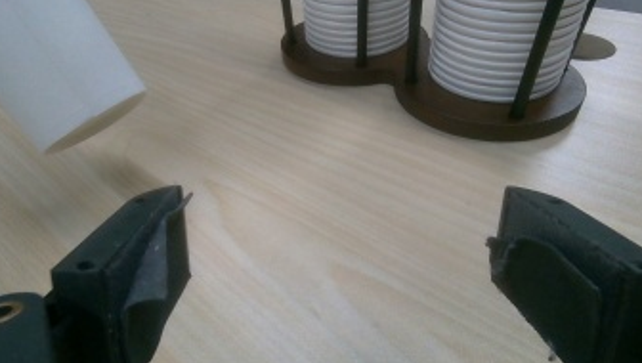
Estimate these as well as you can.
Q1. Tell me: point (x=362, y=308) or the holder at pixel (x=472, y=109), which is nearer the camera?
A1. Point (x=362, y=308).

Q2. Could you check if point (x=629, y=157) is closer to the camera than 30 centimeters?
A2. Yes.

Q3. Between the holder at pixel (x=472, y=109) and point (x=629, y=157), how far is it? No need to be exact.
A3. 8 centimeters.

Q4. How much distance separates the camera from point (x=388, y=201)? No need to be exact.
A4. 19 centimeters.

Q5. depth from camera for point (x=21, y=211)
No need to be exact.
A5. 20 centimeters.

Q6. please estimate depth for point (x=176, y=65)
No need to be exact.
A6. 32 centimeters.

